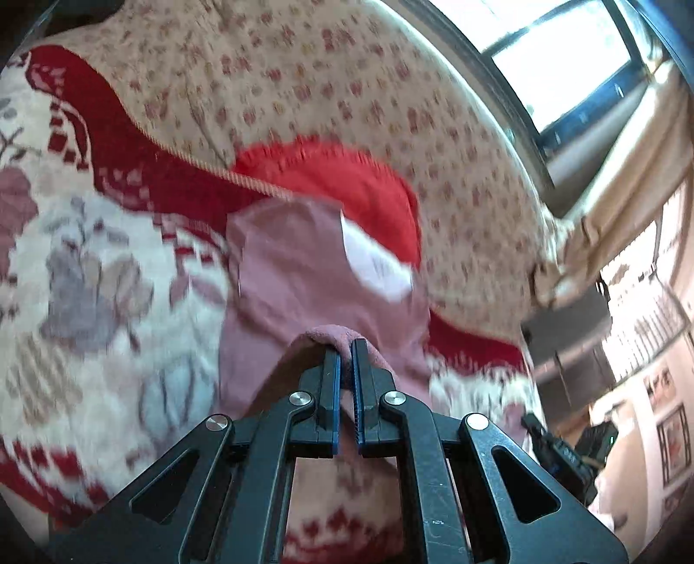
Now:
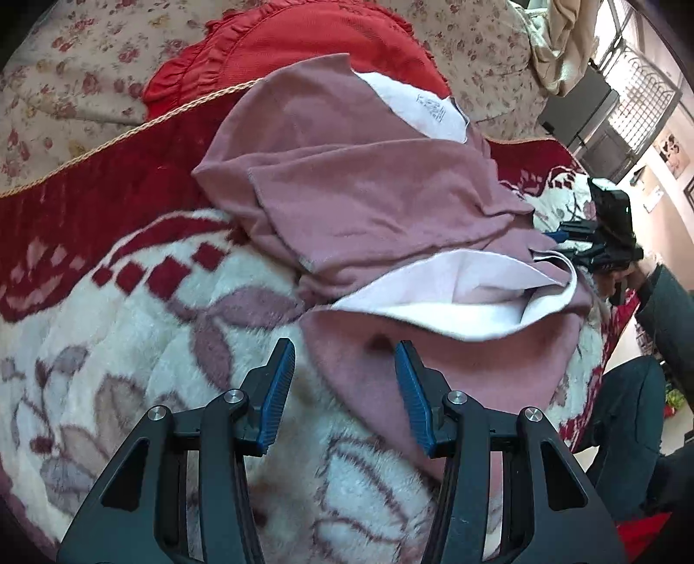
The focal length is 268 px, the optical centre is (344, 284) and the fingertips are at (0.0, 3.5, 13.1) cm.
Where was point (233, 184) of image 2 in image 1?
[238, 235]
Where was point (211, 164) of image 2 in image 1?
[237, 218]
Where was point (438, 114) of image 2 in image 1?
[382, 270]
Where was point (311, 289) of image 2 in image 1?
[234, 302]
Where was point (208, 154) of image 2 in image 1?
[240, 212]
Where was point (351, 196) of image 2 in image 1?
[288, 283]
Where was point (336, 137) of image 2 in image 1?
[302, 249]
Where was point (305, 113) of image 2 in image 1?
[295, 226]
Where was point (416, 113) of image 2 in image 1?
[363, 261]
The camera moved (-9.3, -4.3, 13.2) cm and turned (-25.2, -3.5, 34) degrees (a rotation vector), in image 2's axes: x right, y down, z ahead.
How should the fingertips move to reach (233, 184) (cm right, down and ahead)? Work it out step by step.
Match in image 1: (238, 235)
Lens distortion: too large to triangulate
Depth by eye ≈ 14.7 cm
Right of the camera ≈ -6.8 cm
Down from the camera ≈ -6.2 cm
From the fingertips = (right, down, depth) − fingertips = (-6.8, -6.2, 14.7) − (0.0, 3.5, 13.1) = (-6.8, -9.7, 1.6) cm
Would closing now pinch that exact spot? no
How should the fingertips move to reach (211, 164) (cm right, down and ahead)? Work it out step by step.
Match in image 1: (237, 218)
Lens distortion: too large to triangulate
Depth by eye ≈ 14.1 cm
Right of the camera ≈ -8.3 cm
Down from the camera ≈ -7.5 cm
From the fingertips = (right, down, depth) − fingertips = (-8.3, -7.5, 14.1) − (0.0, 3.5, 13.1) = (-8.3, -11.0, 1.0) cm
Would closing now pinch that exact spot? no
